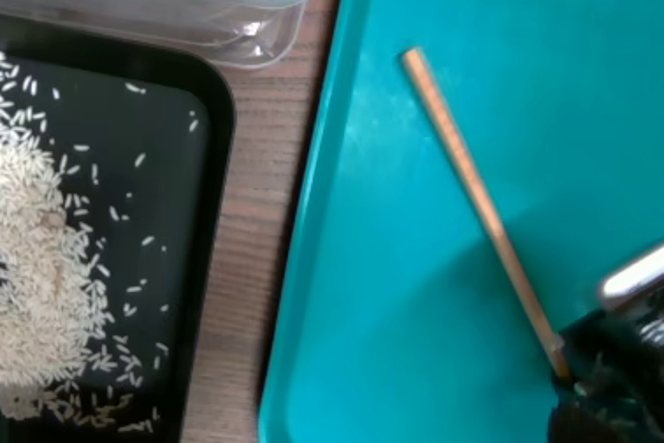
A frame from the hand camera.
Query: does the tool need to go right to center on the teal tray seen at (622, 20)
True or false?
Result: true
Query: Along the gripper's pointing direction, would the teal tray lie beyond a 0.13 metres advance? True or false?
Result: true
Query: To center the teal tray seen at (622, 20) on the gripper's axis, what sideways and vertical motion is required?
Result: 0.177 metres to the right, 0.035 metres up
